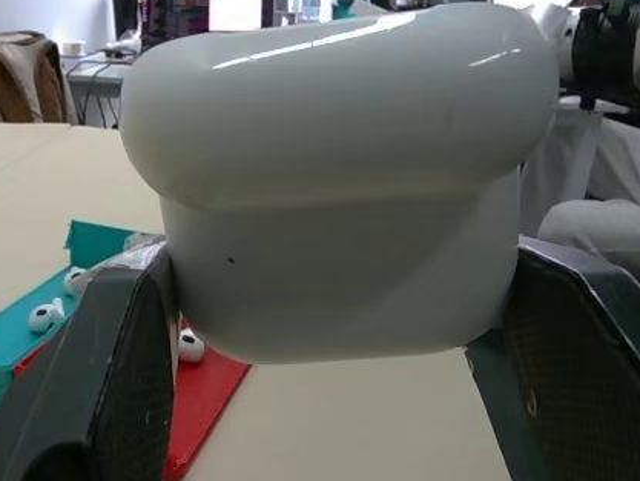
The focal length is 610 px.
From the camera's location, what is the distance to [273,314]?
0.291ft

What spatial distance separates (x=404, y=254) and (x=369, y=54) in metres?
0.03

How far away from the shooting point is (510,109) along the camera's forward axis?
7.0 cm

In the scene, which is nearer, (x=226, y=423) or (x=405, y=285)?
(x=405, y=285)

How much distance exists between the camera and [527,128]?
72 mm

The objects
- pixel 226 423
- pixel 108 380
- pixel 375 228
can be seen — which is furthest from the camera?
pixel 226 423

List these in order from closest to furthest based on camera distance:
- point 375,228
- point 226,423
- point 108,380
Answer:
1. point 108,380
2. point 375,228
3. point 226,423

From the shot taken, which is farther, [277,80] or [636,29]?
[636,29]

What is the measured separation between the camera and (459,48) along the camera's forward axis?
2.76 inches

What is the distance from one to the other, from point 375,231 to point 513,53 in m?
0.03

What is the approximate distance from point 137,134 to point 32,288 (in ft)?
1.16

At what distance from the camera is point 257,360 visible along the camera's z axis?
95mm

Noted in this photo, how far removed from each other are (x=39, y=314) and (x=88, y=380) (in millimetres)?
293

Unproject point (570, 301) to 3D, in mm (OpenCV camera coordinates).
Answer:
(30, 7, 77)

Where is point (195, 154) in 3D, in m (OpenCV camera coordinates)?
(-0.015, -0.010, 0.073)

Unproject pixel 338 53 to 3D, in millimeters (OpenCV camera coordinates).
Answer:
(2, -22, 70)

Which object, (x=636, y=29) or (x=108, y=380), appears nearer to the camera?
(x=108, y=380)

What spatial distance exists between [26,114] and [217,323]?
3.456 feet

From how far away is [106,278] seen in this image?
7.9 cm

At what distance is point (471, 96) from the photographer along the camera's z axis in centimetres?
6.9

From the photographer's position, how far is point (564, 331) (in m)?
0.08

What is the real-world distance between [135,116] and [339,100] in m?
0.03

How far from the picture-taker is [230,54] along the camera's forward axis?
72 millimetres
